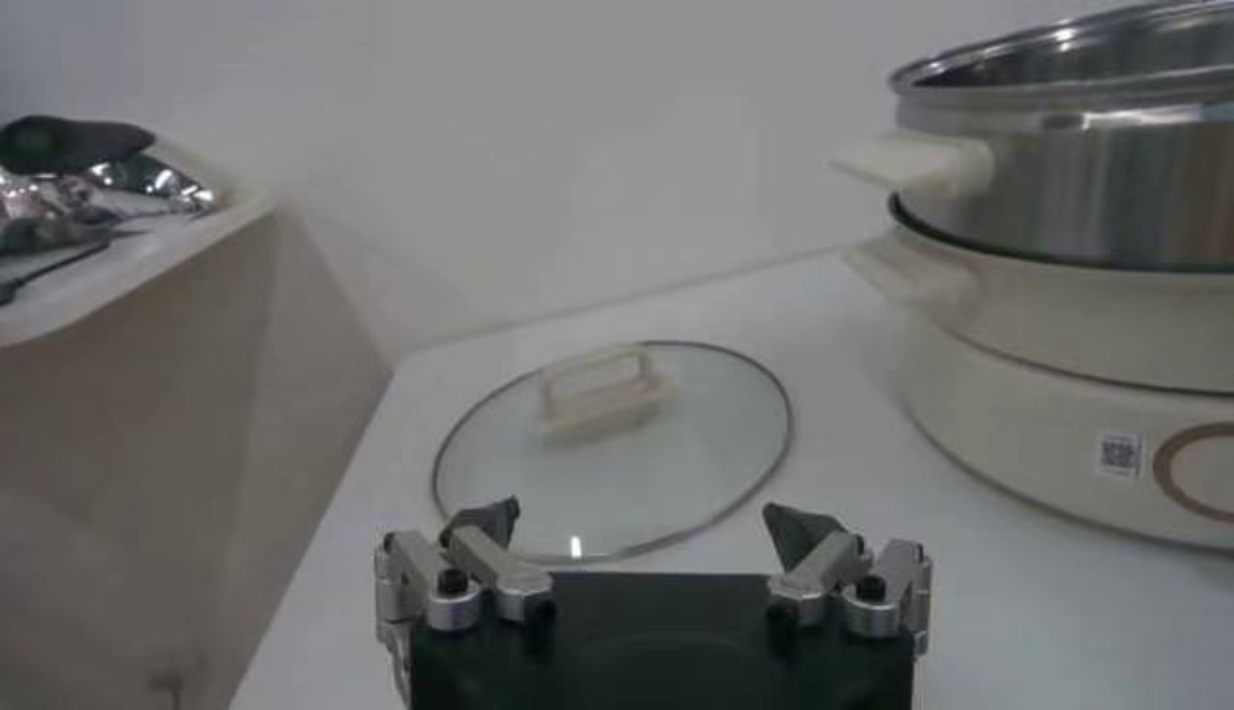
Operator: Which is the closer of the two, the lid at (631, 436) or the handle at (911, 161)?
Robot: Between the lid at (631, 436) and the handle at (911, 161), the one that comes first in depth is the handle.
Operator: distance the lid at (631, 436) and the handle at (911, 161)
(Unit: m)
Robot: Going straight from the lid at (631, 436) to the handle at (911, 161) covers 0.274m.
